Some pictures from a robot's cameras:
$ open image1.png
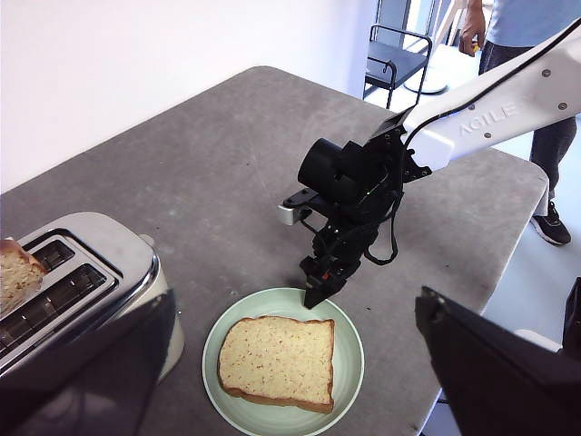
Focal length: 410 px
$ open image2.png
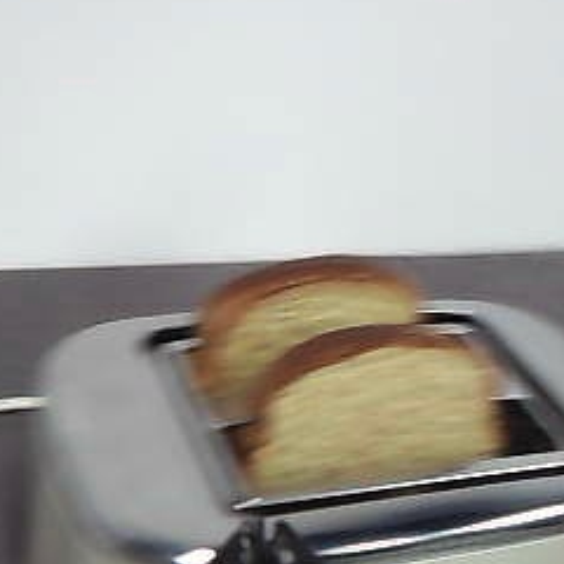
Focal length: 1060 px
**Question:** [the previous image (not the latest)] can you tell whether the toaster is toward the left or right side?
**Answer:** left

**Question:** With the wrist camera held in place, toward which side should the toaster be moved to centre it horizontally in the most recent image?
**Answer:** left

